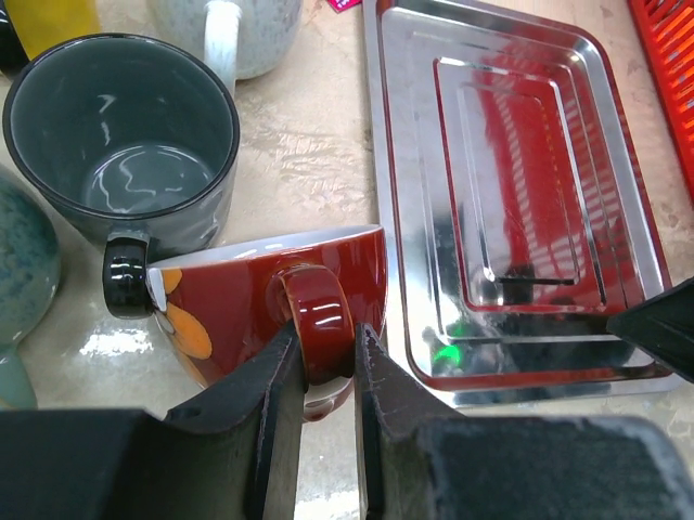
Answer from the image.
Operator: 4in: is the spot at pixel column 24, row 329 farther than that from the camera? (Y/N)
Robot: Y
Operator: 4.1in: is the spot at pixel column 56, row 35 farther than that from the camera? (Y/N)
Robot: Y
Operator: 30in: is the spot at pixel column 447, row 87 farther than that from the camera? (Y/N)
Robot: N
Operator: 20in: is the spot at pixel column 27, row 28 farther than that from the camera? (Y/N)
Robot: N
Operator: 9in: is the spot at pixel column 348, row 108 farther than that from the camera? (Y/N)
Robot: Y
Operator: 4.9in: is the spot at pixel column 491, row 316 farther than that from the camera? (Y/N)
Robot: Y
